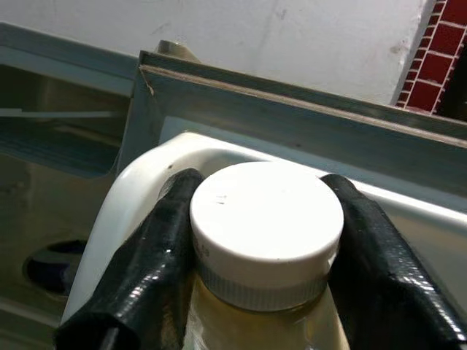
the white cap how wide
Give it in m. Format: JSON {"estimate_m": 0.033}
